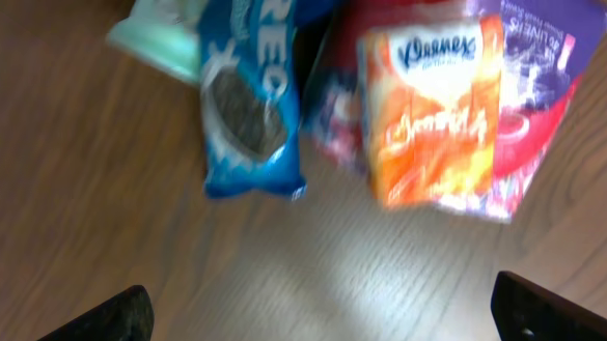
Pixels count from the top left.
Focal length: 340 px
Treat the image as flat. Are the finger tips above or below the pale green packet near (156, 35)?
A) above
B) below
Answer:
B
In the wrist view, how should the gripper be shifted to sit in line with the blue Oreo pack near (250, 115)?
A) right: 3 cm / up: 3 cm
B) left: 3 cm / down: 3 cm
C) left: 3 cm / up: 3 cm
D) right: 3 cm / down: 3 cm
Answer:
C
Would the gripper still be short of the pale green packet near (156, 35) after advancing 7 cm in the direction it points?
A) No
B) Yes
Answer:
B
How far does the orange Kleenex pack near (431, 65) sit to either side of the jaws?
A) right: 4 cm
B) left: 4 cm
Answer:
A
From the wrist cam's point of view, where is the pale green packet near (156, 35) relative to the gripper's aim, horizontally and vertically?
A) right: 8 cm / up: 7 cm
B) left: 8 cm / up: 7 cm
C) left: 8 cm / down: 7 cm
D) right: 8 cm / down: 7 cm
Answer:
B
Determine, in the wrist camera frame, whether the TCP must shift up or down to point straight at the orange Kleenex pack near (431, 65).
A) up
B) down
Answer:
A
